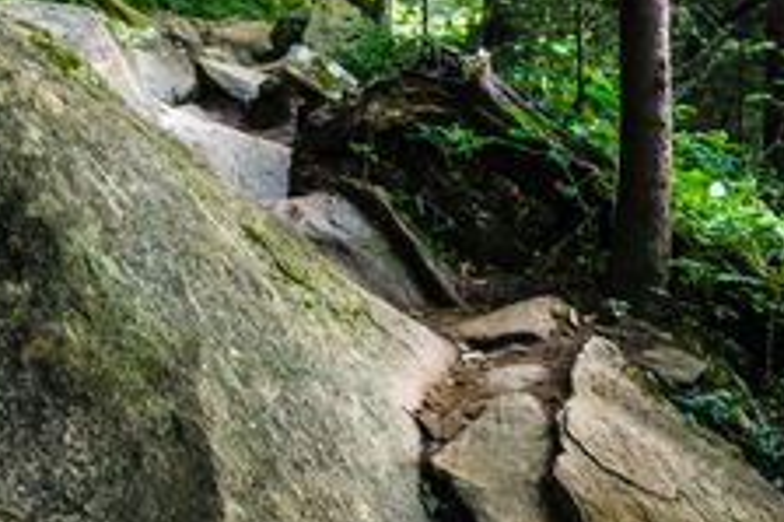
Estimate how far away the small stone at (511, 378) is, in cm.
455.9
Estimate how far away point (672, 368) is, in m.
4.969
